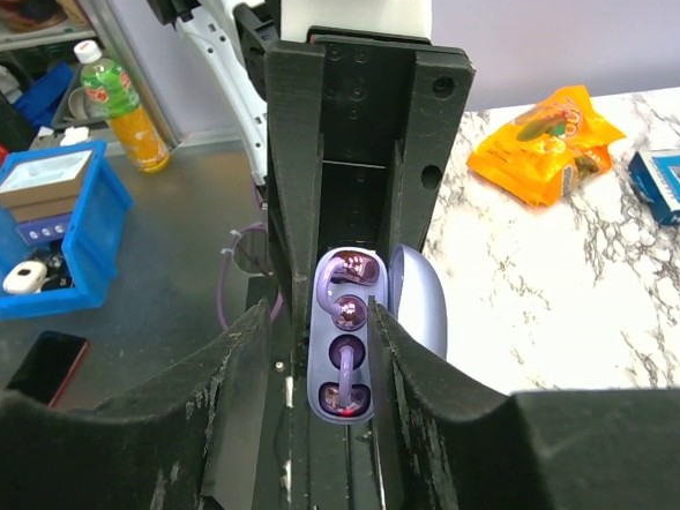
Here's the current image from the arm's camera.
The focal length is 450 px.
**Question:** Of the two, the spot at 502,314 and the spot at 633,24, which is closest to the camera?
**Answer:** spot at 502,314

**Question:** What depth does the camera see the spot at 267,494 at in cm? Just the number.
**Answer:** 46.7

**Question:** Estimate the camera's range to the spot at 167,312. Report lengths in cm. Just the number.
**Answer:** 61.3

**Question:** Along the viewing direction, how far away is the spot at 136,118 in cm? Just the number.
**Answer:** 70.3

**Question:** What is the distance between the camera and the spot at 375,162 in cm? Just the number.
**Answer:** 19.9

**Question:** Estimate depth: the spot at 396,200. Report lengths in cm. Just the number.
**Answer:** 17.5

